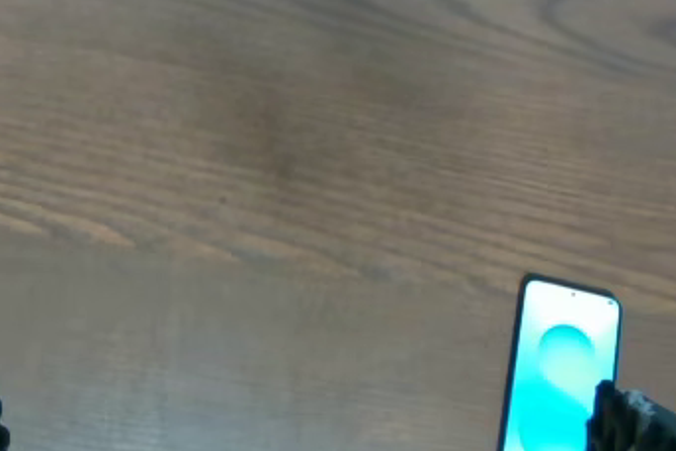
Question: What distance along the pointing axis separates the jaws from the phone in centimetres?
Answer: 28.7 cm

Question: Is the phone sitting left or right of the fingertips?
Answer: right

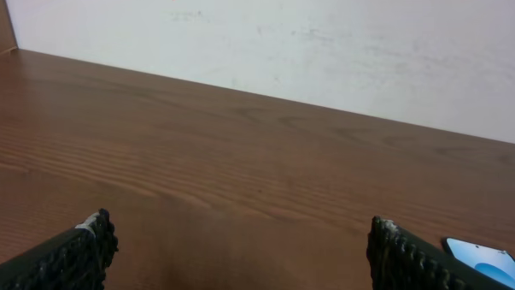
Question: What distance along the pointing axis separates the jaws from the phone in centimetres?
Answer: 14.5 cm

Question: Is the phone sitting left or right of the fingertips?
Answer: right

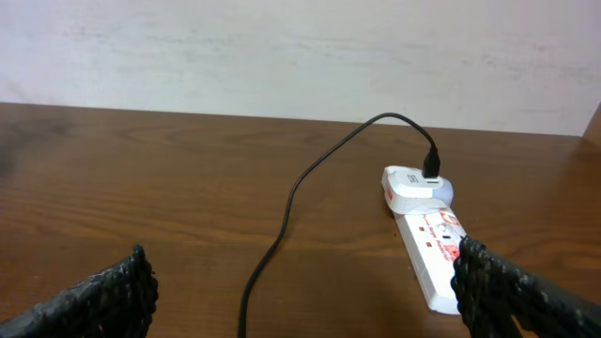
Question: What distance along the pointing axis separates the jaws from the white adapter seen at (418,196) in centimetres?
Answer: 21.8 cm

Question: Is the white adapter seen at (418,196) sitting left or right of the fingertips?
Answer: right

